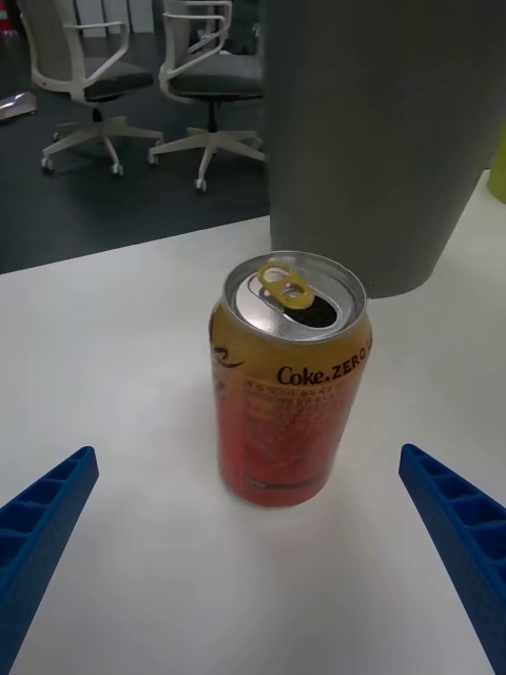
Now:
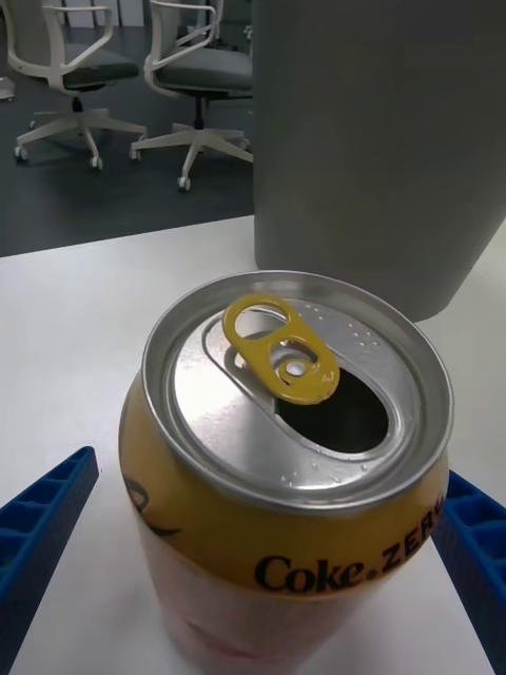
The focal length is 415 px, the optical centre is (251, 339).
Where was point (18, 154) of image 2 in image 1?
[44, 165]
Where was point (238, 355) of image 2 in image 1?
[266, 290]
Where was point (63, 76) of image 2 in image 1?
[85, 89]
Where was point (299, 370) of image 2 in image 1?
[295, 296]
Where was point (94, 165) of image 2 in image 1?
[115, 171]
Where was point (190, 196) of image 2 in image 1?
[206, 197]
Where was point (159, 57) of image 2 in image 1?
[173, 66]
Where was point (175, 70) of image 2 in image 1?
[189, 77]
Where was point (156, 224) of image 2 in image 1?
[176, 225]
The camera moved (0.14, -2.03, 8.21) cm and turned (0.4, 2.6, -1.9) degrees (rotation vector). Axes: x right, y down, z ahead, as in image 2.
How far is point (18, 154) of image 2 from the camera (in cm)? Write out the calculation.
In image 1: (44, 165)
Lens distortion: small
Corrected for the turn = (44, 165) rotated by (-0.4, -2.6, 1.9) degrees = (27, 157)
Disparity in x = 27 − 18 = 9 px, too small to triangulate
Depth by eye ≈ 217.0 cm
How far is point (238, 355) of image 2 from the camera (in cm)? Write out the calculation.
In image 1: (266, 290)
Lens distortion: small
Corrected for the turn = (266, 290) rotated by (-0.4, -2.6, 1.9) degrees = (249, 293)
Disparity in y = 293 − 355 = -62 px
Pixels from centre = 293 − 339 = -46 px
Depth = (focal length × move down − pixels from centre × move ahead) / disparity = (415 × (-2.03) − (-46) × 8.21) / (-62) = (-842.45 − (-377.66)) / (-62) = -464.79 / (-62) = 7.5 cm
